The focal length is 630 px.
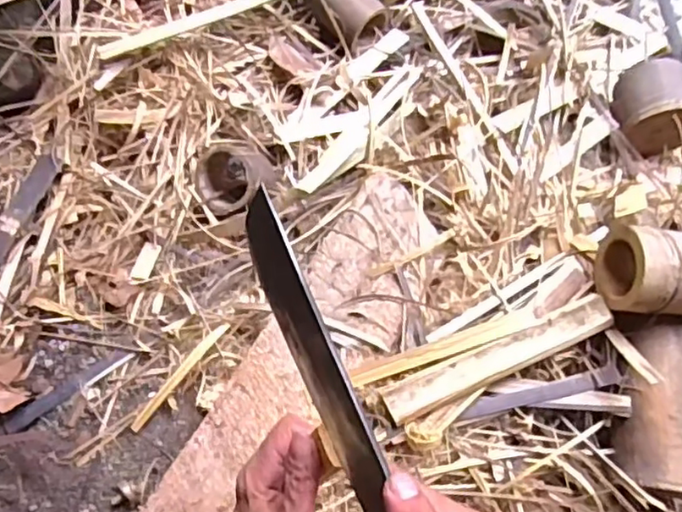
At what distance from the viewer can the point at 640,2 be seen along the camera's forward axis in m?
0.843

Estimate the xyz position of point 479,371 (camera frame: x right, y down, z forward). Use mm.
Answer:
(128, 107, 582)

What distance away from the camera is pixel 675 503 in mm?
626

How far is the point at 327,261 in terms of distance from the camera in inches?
25.60

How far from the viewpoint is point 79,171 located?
0.751m

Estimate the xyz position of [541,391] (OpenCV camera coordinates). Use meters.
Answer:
(0.189, 0.128, 0.594)

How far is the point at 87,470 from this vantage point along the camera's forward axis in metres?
0.602

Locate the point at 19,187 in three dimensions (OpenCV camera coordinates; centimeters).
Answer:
(-38.3, -8.1, 74.9)

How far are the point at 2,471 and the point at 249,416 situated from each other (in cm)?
24.9

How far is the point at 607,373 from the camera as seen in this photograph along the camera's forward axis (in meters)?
0.614

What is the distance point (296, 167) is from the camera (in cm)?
75.2

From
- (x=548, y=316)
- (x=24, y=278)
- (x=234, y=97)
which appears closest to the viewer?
(x=548, y=316)

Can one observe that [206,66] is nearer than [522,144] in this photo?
No

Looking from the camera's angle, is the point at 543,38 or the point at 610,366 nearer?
the point at 610,366

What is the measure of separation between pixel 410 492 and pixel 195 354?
0.367 meters

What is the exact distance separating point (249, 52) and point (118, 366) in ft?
1.412

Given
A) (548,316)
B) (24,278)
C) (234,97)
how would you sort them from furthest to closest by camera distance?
(234,97)
(24,278)
(548,316)

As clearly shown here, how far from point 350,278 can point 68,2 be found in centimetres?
56.6

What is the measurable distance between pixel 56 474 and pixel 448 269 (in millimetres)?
434

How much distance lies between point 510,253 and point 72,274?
0.469m

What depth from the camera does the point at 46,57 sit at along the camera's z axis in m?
0.784

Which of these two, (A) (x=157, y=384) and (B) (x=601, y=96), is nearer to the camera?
(A) (x=157, y=384)

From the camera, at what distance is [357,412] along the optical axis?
1.116 feet
